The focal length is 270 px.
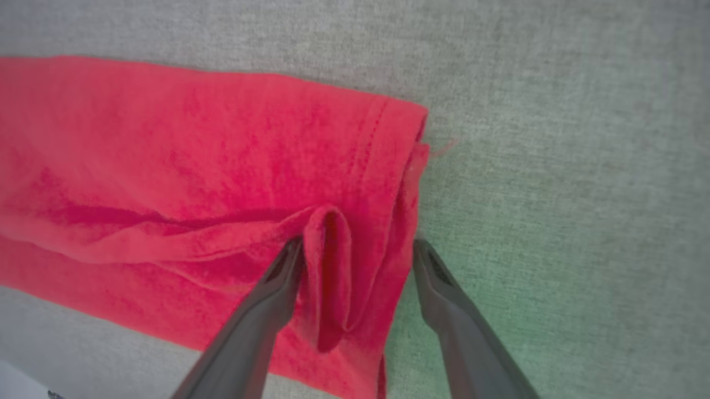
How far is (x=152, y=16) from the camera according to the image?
11.5cm

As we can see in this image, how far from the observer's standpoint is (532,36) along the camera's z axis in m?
0.090

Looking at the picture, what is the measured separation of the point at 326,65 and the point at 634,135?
0.107 m

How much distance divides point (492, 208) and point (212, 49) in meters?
0.126

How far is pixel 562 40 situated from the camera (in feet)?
0.290

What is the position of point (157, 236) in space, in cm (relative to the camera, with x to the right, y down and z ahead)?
(-8.3, 1.6, 11.4)

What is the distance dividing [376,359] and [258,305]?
58mm

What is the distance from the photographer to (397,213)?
0.094 metres

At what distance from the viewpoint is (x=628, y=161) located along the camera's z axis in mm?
86

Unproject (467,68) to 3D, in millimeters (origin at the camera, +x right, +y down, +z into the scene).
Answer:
(39, -45, 94)

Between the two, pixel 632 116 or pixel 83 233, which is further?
pixel 83 233

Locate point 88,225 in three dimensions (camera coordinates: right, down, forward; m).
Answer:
(-0.122, 0.012, 0.122)

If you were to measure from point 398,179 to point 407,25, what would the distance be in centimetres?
5.6

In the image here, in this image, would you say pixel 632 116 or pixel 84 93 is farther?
pixel 84 93

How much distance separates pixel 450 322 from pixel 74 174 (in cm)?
17.2

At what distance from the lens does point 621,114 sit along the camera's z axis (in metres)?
0.086

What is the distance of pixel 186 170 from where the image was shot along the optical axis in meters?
0.110

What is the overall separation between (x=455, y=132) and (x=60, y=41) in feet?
0.631

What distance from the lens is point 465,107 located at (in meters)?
0.095

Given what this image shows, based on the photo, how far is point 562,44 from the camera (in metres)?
0.088
